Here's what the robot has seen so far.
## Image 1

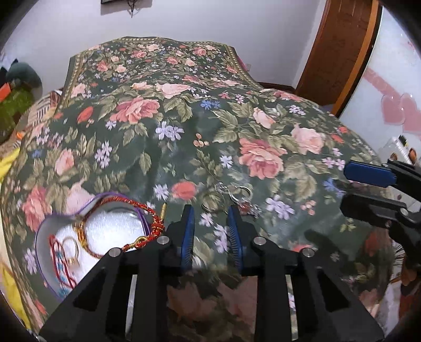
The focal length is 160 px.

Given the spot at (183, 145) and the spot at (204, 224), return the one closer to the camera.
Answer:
The spot at (204, 224)
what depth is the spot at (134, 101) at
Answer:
About 7.0 inches
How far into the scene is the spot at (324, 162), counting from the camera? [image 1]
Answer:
About 5.9 inches
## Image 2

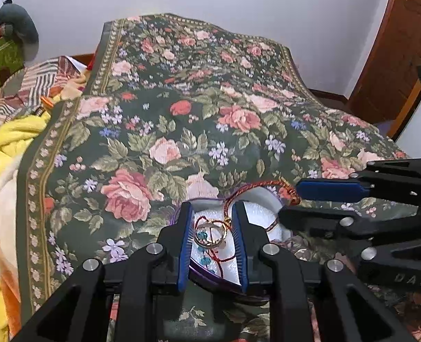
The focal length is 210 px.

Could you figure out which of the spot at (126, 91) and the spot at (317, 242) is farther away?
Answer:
The spot at (126, 91)
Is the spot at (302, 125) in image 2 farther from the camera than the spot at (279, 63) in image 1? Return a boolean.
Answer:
False
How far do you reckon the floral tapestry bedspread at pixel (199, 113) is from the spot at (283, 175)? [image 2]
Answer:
About 5.1 inches
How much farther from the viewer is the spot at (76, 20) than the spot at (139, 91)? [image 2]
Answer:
About 25.3 inches
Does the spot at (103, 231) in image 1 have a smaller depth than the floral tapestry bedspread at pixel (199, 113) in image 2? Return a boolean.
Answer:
True
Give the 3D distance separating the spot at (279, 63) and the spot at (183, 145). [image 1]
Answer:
About 81.6 inches
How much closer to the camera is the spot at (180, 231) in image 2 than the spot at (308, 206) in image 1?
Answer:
1.6 inches
